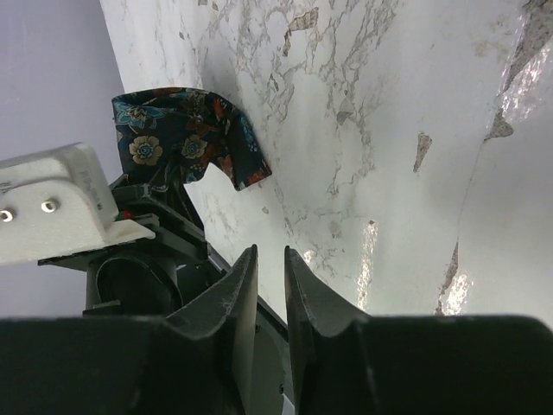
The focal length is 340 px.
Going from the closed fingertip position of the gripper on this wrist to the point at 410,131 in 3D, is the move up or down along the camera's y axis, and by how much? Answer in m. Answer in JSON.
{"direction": "up", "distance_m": 0.058}

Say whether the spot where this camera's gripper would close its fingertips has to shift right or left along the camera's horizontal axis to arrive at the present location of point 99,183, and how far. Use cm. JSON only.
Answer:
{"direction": "left", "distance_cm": 8.4}

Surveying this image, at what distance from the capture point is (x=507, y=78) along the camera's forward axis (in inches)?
4.88

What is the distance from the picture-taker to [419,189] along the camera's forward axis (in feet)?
0.567

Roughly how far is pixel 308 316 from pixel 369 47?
0.470 ft

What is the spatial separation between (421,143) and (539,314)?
3.58 inches

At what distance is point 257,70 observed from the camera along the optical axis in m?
0.249

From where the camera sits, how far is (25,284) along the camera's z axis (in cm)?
67.4

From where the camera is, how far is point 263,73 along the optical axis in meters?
0.243

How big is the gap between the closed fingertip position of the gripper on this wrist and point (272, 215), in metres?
0.163

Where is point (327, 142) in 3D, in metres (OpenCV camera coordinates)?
(0.034, -0.042, 0.216)

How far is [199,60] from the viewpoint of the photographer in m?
0.317

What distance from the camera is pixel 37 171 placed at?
0.139m

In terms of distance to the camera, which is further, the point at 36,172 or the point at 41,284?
the point at 41,284

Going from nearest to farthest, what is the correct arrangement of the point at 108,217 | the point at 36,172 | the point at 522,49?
the point at 522,49 < the point at 36,172 < the point at 108,217

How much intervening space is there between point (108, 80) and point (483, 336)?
713 mm

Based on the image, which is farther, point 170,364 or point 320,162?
point 320,162

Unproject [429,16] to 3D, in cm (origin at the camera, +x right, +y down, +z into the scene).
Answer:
(6.4, -7.9, 13.8)

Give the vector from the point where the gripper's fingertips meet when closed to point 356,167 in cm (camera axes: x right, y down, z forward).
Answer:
(5.1, -4.5, 5.4)

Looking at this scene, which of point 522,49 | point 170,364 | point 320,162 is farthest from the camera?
point 320,162

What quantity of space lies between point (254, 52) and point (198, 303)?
0.208 m

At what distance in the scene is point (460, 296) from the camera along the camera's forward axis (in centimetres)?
17.6

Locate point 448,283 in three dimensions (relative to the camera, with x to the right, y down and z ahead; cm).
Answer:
(9.3, 4.0, 17.9)

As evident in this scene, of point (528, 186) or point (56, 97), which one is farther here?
point (56, 97)

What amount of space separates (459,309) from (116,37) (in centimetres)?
56.6

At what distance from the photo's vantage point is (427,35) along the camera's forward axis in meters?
0.142

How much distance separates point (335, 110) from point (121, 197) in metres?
0.135
